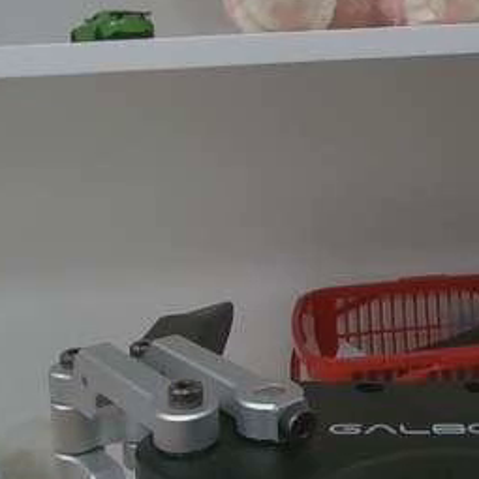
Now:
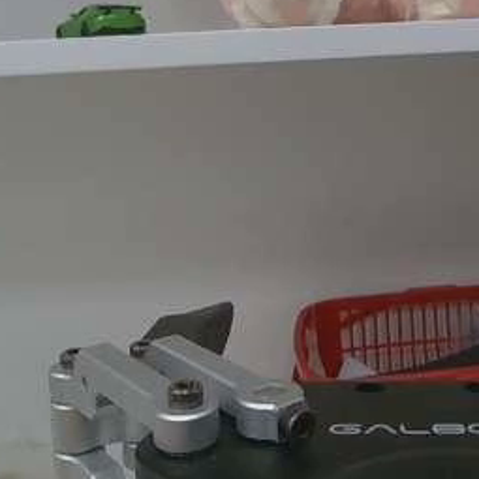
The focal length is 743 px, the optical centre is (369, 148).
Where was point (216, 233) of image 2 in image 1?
[219, 225]
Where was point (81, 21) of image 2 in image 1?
[95, 26]
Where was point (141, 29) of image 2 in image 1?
[150, 33]
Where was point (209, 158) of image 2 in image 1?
[212, 154]
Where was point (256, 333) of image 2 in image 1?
[256, 326]
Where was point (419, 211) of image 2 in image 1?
[411, 204]
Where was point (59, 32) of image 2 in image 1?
[73, 37]
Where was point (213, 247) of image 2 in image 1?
[216, 238]
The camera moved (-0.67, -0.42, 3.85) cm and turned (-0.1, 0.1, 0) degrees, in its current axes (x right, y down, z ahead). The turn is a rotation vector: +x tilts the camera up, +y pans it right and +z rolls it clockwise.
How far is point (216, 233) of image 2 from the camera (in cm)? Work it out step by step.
In image 1: (219, 225)
Lens distortion: small
Corrected for the turn = (219, 225) rotated by (0.1, -0.1, 0) degrees = (218, 224)
Shift in y = 224 - 233 = -9 px, too small to triangulate
Depth ≈ 65.7 cm
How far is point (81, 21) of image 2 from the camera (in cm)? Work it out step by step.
In image 1: (95, 26)
Lens distortion: small
Corrected for the turn = (95, 26) rotated by (0.1, -0.1, 0) degrees = (93, 25)
Shift in x = 93 - 81 = 12 px
Pixels from centre = 93 - 369 = -276 px
Depth = (focal length · move right - pixels from centre · move ahead) / shift = (743 · (-0.67) - (-276) · 3.85) / 12 = (-497.81 - (-1062.6)) / 12 = 564.79 / 12 = 47.1 cm
